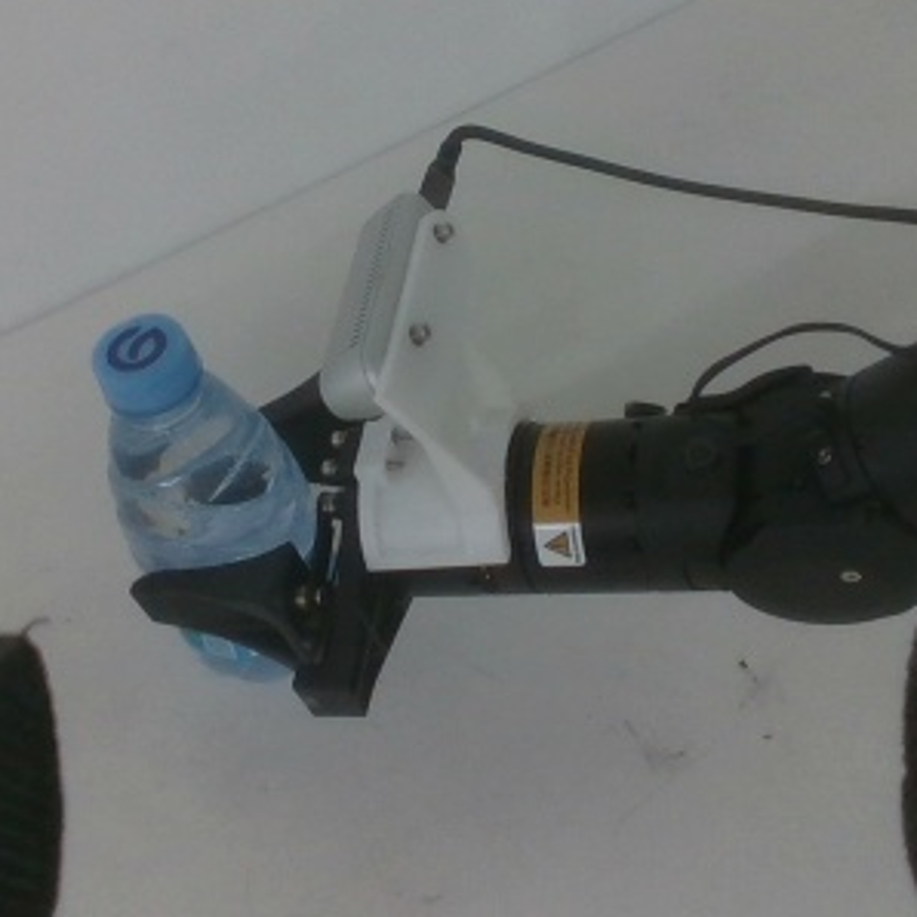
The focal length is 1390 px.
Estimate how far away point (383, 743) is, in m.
0.524
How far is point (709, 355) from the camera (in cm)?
64.3
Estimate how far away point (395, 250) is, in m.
0.417
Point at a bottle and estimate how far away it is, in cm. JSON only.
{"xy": [192, 469], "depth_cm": 44.6}
